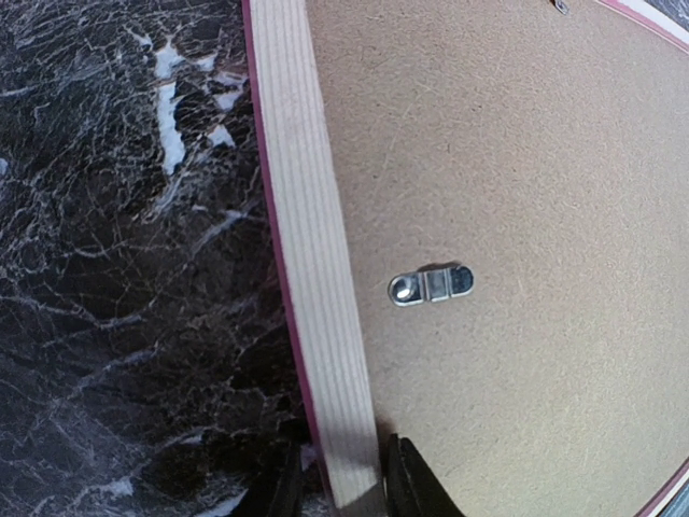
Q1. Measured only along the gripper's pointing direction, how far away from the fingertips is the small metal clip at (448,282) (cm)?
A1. 2.8 cm.

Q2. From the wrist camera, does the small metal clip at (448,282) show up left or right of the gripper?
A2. It's right for the small metal clip at (448,282).

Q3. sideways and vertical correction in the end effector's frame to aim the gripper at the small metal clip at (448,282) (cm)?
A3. It's 3.0 cm to the right and 4.0 cm up.

